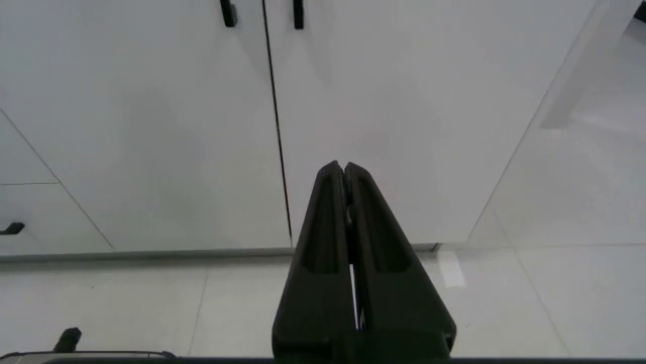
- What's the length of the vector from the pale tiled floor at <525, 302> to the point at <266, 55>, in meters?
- Approx. 0.750 m
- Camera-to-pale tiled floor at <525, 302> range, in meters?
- Approx. 0.730 m
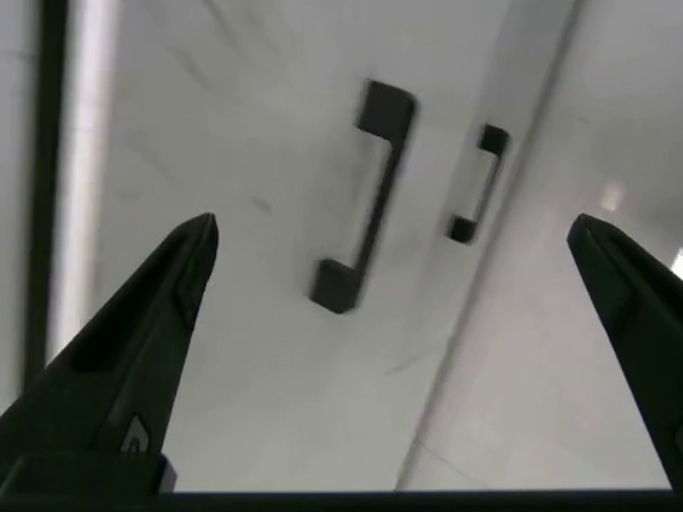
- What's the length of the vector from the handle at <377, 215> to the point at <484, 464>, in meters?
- Approx. 0.527 m
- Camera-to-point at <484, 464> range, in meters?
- Approx. 0.617 m
